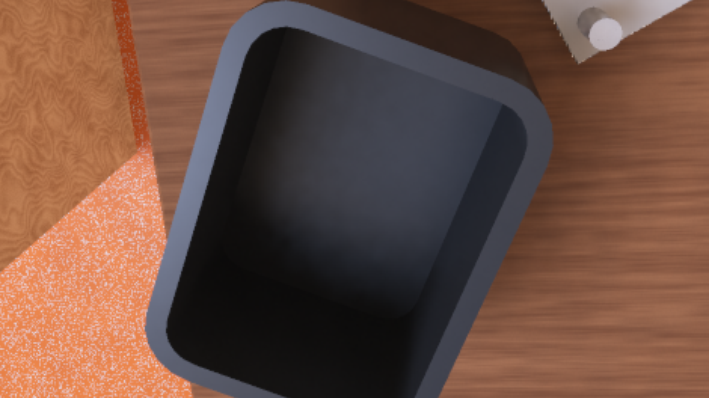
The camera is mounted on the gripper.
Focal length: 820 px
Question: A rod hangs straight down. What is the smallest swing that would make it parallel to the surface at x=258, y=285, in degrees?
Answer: 0

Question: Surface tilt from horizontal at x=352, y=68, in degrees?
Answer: 0

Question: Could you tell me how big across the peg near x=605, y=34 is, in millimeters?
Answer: 11

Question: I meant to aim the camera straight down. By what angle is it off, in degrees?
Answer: 22

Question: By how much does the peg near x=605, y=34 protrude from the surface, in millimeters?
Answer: 29

